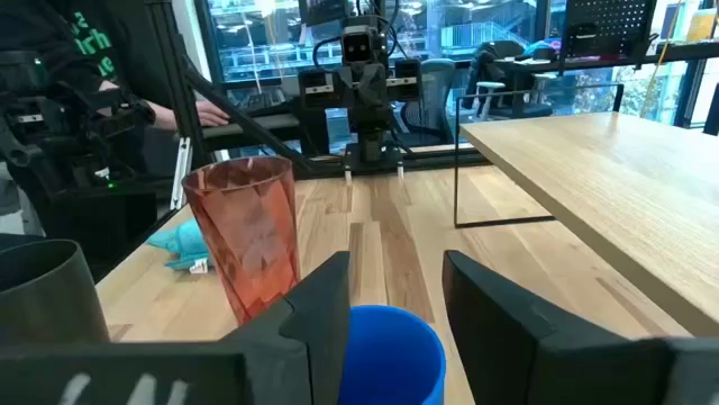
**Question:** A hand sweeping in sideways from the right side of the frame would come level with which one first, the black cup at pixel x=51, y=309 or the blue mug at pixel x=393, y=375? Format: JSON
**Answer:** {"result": "the blue mug"}

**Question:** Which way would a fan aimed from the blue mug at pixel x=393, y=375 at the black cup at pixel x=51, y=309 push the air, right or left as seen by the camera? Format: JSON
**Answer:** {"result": "left"}

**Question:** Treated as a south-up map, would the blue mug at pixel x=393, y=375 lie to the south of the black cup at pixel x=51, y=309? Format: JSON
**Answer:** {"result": "no"}

